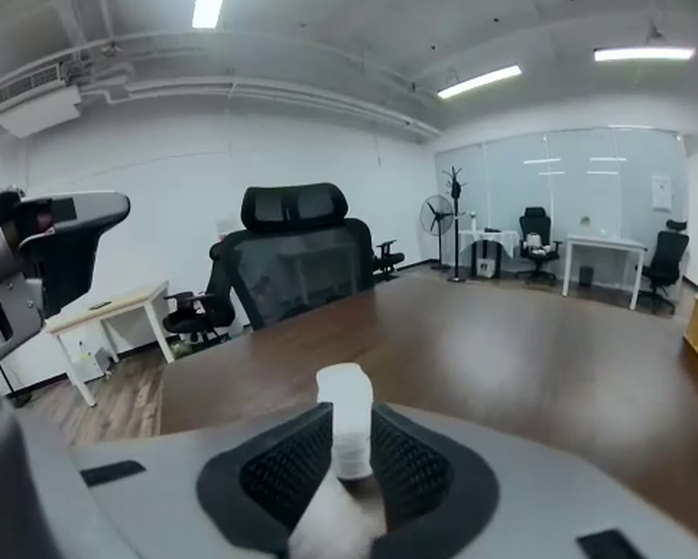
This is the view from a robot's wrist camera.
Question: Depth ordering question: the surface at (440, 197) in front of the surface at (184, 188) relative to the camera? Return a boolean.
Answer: false

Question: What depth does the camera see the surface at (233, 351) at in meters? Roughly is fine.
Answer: 0.4 m

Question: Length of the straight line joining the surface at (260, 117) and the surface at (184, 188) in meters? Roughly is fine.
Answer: 1.3 m

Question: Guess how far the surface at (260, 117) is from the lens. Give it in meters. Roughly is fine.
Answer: 2.4 m

